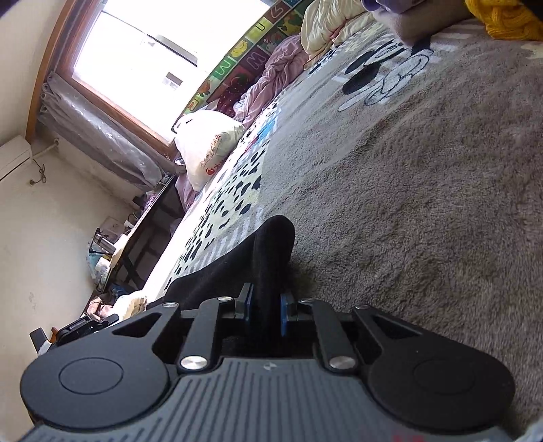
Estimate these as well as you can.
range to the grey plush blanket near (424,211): 3.8in
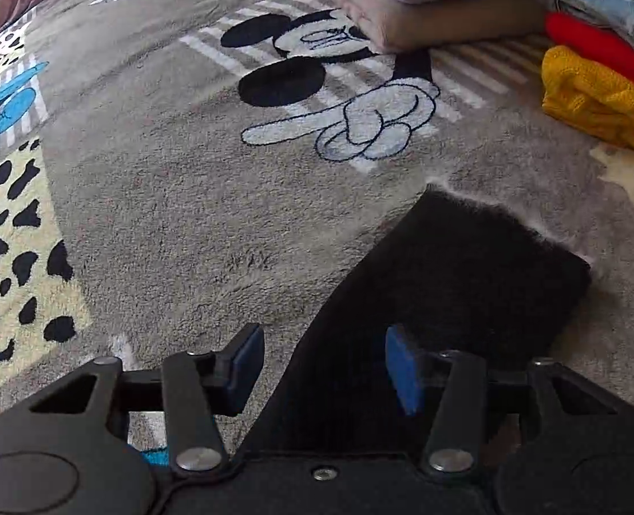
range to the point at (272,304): 8.1in
